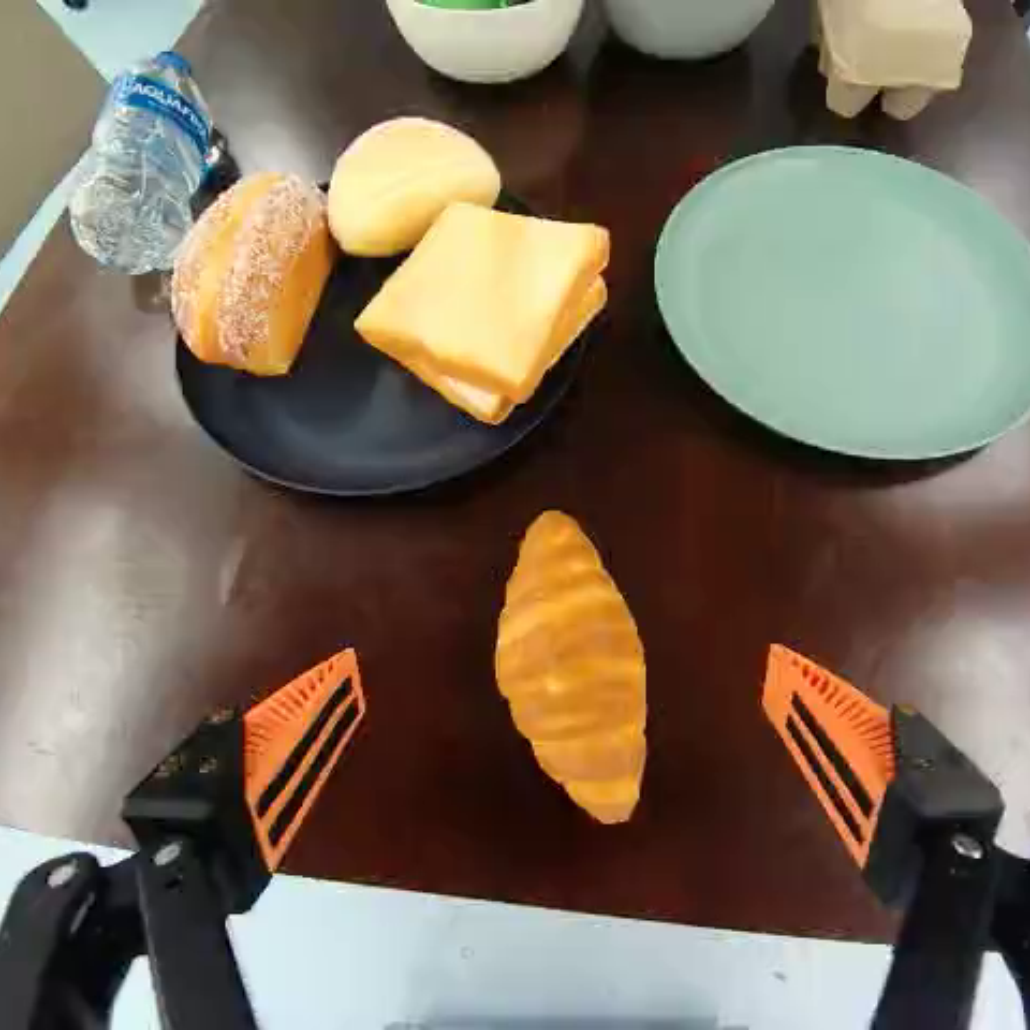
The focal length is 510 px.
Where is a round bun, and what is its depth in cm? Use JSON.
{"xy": [413, 187], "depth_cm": 30.5}
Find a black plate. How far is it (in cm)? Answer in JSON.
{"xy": [374, 406], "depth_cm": 31.1}
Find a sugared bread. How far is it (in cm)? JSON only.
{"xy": [254, 275], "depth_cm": 28.1}
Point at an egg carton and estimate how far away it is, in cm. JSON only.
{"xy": [893, 41], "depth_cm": 35.1}
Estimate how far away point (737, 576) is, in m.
0.27
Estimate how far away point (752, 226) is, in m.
0.35
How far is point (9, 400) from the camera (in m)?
0.31
